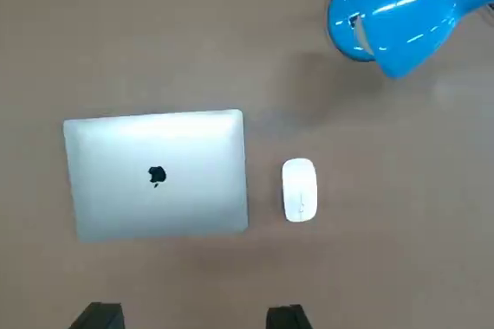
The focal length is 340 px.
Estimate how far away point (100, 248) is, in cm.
60.9
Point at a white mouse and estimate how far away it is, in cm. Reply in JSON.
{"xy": [298, 170], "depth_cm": 58.1}
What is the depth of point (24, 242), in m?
0.60
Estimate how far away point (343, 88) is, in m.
0.57
